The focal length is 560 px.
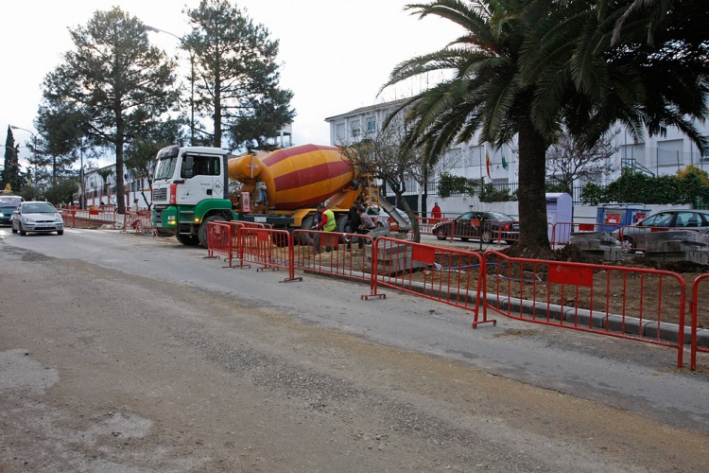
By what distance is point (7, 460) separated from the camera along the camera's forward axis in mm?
3730

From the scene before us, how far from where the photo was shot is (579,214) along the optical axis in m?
29.2

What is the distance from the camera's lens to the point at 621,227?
18.5 meters

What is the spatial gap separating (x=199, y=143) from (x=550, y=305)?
32.3m

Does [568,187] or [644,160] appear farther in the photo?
[644,160]

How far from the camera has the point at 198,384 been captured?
17.3 ft

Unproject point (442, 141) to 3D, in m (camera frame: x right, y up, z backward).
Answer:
(2.25, 2.42, -14.15)

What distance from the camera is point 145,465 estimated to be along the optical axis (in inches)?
145

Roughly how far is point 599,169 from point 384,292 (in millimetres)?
28943

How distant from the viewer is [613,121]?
13172 mm

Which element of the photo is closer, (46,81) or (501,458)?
(501,458)

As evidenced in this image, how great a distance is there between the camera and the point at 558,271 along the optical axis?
7.48m

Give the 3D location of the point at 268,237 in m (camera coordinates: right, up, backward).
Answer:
(-2.04, -0.03, -13.10)

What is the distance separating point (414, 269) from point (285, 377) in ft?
20.5

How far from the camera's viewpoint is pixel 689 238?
525 inches

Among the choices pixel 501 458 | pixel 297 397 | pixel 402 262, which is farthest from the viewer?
pixel 402 262

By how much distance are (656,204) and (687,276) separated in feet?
58.2

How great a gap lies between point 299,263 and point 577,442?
9.23m

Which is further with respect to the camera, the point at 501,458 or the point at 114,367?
the point at 114,367

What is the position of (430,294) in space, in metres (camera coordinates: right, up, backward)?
(1.41, -1.07, -10.25)

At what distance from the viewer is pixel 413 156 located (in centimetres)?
1731

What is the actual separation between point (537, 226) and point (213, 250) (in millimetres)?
8820

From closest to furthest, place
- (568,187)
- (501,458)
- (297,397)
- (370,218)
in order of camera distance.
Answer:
(501,458)
(297,397)
(370,218)
(568,187)
